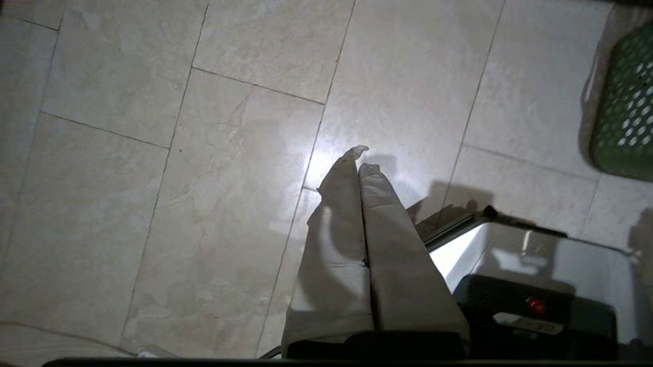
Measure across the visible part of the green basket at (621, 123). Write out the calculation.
True span ≈ 31.2 cm
Endpoints: (621, 39), (621, 176)
Span in the image = 176 - 39 = 137 px
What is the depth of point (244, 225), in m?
0.83
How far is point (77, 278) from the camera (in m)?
0.86
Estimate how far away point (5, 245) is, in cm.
86.4
